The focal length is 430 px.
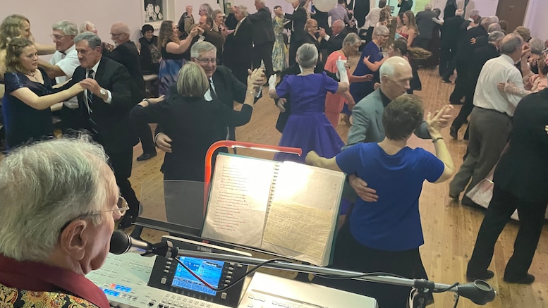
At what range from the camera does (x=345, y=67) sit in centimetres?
434

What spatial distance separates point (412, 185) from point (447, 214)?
2.37 m

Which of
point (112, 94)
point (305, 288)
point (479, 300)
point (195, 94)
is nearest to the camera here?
point (479, 300)

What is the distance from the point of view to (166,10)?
9.17m

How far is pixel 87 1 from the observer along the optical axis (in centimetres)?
694

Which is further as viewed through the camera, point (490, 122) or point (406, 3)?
point (406, 3)

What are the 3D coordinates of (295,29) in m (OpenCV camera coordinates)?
(0.39, -2.32, 8.03)

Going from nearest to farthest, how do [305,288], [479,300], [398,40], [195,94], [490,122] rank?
[479,300], [305,288], [195,94], [490,122], [398,40]

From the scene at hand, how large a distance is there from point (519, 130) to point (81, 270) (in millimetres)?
2750

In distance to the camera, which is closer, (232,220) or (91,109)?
(232,220)

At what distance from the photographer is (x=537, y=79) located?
13.7 feet

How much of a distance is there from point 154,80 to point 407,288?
19.1 ft

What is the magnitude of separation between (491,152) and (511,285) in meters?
1.36

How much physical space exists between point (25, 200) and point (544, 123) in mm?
2823

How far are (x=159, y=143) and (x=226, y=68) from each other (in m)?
1.06

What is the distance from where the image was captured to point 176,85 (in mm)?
2800

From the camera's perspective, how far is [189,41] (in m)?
4.83

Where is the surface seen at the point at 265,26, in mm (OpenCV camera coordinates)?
(-142, -2122, 7145)

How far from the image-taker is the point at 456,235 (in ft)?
12.5

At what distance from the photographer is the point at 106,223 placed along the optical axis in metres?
1.05

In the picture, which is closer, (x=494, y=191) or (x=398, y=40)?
(x=494, y=191)

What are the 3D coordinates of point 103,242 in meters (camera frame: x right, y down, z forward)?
(-0.42, 0.22, 1.06)

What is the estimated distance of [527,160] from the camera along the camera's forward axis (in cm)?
279
